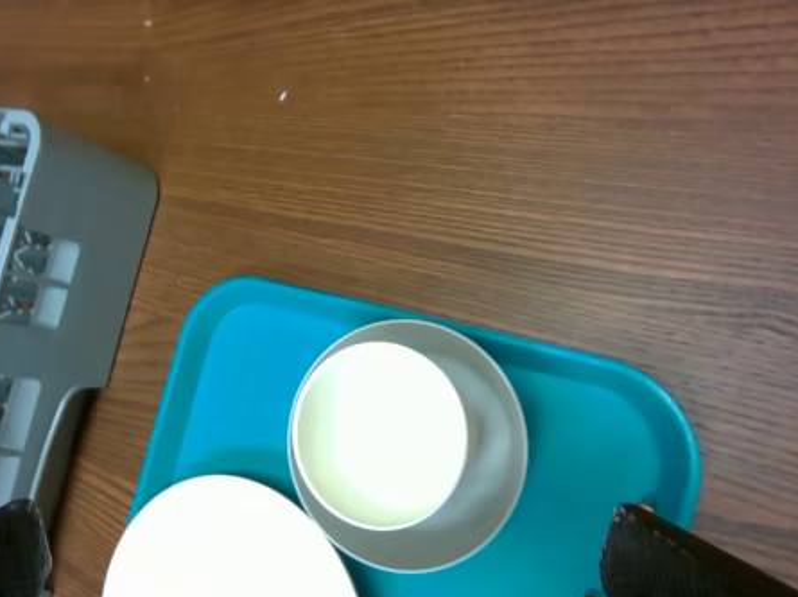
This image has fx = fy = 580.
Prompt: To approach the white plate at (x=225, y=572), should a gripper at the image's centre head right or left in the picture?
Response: left

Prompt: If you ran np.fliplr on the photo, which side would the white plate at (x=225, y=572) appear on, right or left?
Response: right

